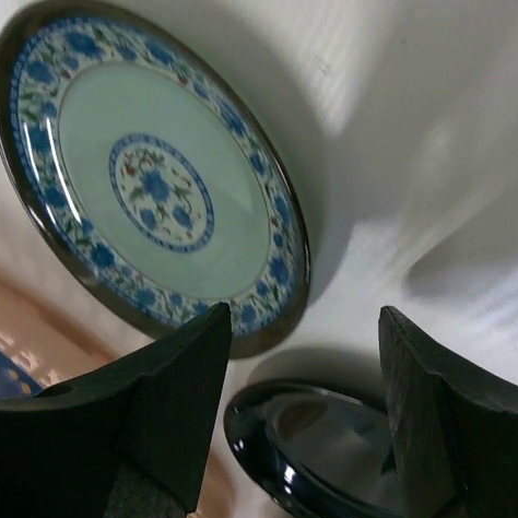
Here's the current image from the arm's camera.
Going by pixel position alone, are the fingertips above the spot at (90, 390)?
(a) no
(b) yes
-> b
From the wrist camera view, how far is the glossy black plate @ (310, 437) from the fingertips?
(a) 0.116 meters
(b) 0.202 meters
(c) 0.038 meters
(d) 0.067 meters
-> a
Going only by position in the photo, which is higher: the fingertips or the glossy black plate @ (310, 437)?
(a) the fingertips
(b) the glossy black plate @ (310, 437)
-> a
